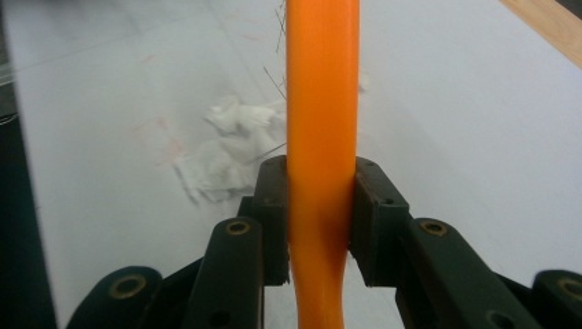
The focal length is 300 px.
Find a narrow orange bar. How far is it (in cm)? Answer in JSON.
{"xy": [321, 19], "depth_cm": 8.2}
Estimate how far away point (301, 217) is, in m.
0.092
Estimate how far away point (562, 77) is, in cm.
29.0
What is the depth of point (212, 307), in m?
0.049
